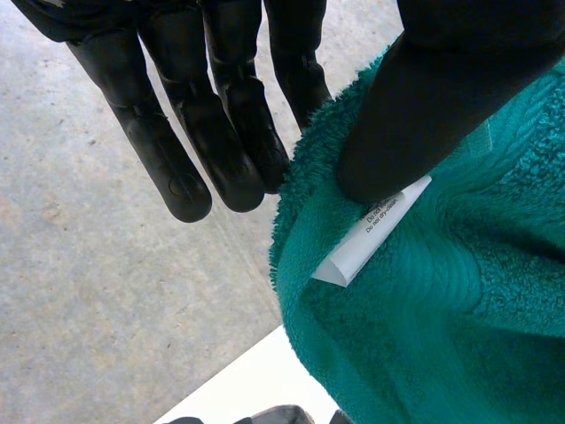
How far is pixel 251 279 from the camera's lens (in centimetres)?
71.1

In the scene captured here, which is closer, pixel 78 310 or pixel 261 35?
pixel 78 310

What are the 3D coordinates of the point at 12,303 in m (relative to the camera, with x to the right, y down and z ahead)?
(-0.438, 0.149, 0.560)

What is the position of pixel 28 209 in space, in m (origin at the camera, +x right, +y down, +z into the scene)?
(-0.426, -0.004, 0.580)

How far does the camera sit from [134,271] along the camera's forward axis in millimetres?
631

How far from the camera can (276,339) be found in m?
0.673

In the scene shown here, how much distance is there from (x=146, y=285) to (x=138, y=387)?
0.181 m

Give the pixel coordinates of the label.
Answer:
(371, 233)

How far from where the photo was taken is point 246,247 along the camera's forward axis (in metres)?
0.714

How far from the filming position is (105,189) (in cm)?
62.6

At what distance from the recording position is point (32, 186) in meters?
0.585

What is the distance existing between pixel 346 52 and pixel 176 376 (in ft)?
2.647

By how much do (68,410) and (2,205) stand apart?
358 millimetres

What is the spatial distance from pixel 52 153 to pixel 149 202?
17.9 centimetres

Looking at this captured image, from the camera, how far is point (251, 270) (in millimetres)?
713

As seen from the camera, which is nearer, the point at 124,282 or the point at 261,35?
the point at 124,282

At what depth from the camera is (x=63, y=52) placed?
2.039 feet
